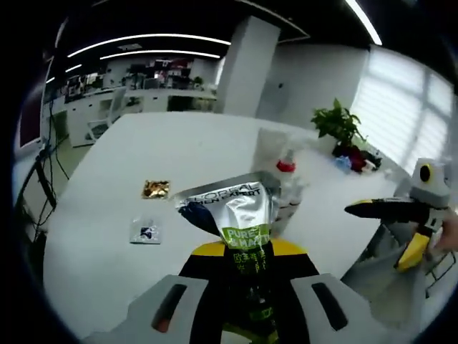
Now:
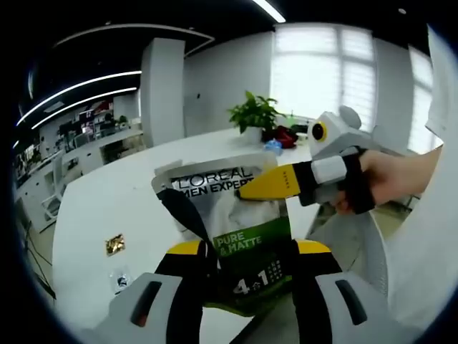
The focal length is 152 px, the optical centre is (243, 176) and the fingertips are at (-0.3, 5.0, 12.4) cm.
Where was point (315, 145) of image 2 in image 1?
[419, 184]
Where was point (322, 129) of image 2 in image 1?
[429, 173]
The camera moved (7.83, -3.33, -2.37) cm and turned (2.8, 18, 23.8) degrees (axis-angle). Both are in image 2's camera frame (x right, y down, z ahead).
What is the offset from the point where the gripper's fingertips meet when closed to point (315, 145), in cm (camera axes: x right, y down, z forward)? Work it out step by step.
Match in image 1: (419, 184)
Lens distortion: too large to triangulate
Depth: about 18.8 cm
Right of the camera: about 9.8 cm
Down from the camera: about -4.3 cm
From the fingertips = (right, down, depth) - fingertips = (9.8, -4.3, 18.8) - (-0.3, 5.0, 12.4) = (10.1, -9.3, 6.4) cm
If I closed now, would that point be between the fingertips? no
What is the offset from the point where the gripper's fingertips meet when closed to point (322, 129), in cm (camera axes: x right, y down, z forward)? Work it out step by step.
Match in image 1: (429, 173)
Lens distortion: too large to triangulate
Depth: about 17.1 cm
Right of the camera: about 10.2 cm
Down from the camera: about -6.1 cm
From the fingertips = (right, down, depth) - fingertips = (10.2, -6.1, 17.1) - (-0.3, 5.0, 12.4) = (10.5, -11.1, 4.7) cm
If I closed now, would that point be between the fingertips? no
